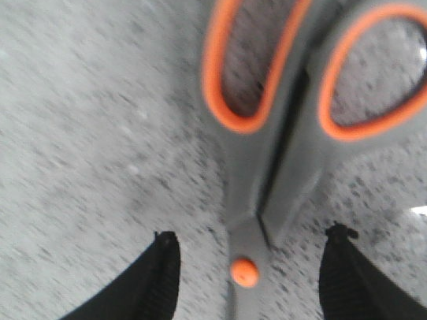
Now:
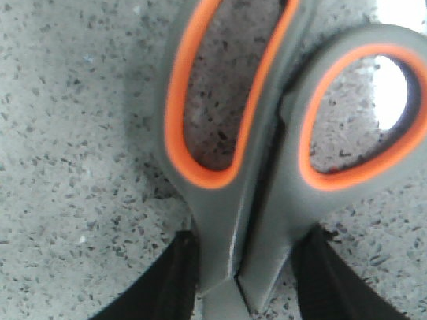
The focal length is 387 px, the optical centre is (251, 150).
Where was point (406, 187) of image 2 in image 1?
[424, 149]
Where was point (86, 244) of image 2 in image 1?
[135, 173]
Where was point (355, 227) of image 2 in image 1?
[372, 181]
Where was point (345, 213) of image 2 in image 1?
[364, 168]
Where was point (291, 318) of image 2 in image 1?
[307, 259]
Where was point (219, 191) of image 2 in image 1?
[248, 135]
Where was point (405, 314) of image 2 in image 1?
[409, 266]
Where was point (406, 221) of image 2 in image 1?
[421, 181]
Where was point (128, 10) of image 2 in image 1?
out of view
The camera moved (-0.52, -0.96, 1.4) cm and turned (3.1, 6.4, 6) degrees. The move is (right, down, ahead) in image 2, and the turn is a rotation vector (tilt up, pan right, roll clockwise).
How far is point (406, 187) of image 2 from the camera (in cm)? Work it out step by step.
Same point in image 1: (424, 149)
Lens distortion: small
Without the rotation = (424, 149) rotated by (-3.1, -6.4, -6) degrees = (375, 154)
Disparity in y = 154 - 187 = -33 px
Pixels from centre = 154 - 150 = 4 px
Depth = (focal length * move down - pixels from centre * move ahead) / disparity = (387 * (-0.96) - 4 * 1.4) / (-33) = (-371.52 - 5.6) / (-33) = -377.12 / (-33) = 11.4 cm
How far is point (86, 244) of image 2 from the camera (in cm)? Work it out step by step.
Same point in image 1: (135, 173)
Lens distortion: small
Without the rotation = (135, 173) rotated by (-3.1, -6.4, -6) degrees = (90, 210)
Disparity in y = 210 - 244 = -34 px
Pixels from centre = 210 - 150 = 60 px
Depth = (focal length * move down - pixels from centre * move ahead) / disparity = (387 * (-0.96) - 60 * 1.4) / (-34) = (-371.52 - 84) / (-34) = -455.52 / (-34) = 13.4 cm
